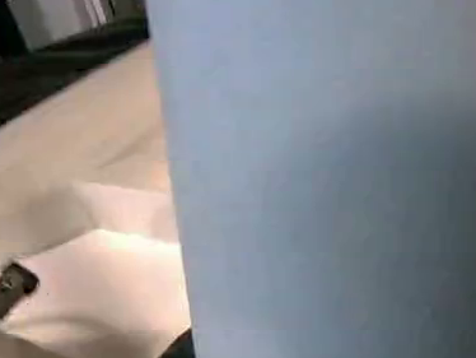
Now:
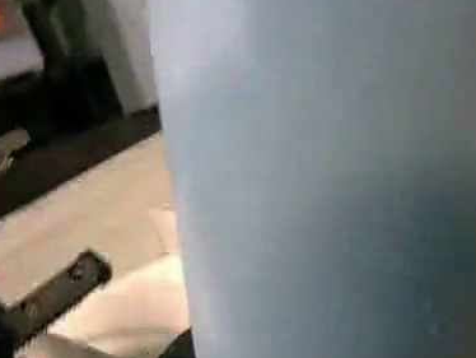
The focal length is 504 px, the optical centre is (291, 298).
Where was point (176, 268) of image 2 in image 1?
[97, 249]
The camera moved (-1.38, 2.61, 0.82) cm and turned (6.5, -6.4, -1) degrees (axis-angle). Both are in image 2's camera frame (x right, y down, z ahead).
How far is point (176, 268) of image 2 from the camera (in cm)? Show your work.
In image 1: (97, 249)
Lens distortion: small
Corrected for the turn = (97, 249) rotated by (-6.5, 6.4, 1) degrees = (160, 304)
Parallax in y = 304 - 268 = 36 px
Pixels from centre = 304 - 298 = 6 px
Depth = (focal length * move down - pixels from centre * move ahead) / parallax = (504 * 2.61 - 6 * 0.82) / 36 = (1315.44 - 4.92) / 36 = 1310.52 / 36 = 36.4 cm
